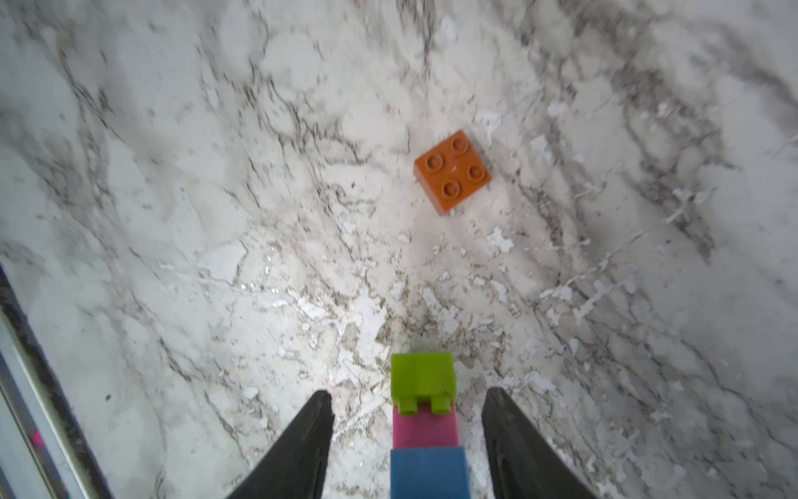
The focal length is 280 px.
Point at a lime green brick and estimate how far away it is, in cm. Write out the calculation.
Pixel: (422, 373)
Edge pixels: (391, 385), (455, 382)
Apparent size = √((455 − 391)² + (385 − 382)²) = 64 px
Physical size ≈ 3.1 cm
Distance from the camera = focal length × physical size ÷ apparent size = 280 × 3.1 ÷ 64 = 13.6 cm
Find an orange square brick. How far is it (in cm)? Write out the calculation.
Pixel: (450, 170)
Edge pixels: (424, 190), (478, 154)
Apparent size = √((478 − 424)² + (190 − 154)²) = 65 px
Physical size ≈ 3.4 cm
Distance from the camera = focal length × physical size ÷ apparent size = 280 × 3.4 ÷ 65 = 14.6 cm
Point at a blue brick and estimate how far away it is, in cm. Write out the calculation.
Pixel: (428, 472)
Edge pixels: (391, 473), (466, 473)
Apparent size = 466 − 391 = 75 px
Physical size ≈ 3.1 cm
Distance from the camera = focal length × physical size ÷ apparent size = 280 × 3.1 ÷ 75 = 11.6 cm
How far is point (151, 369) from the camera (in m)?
0.170
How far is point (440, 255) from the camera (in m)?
0.171
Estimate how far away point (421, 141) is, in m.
0.173
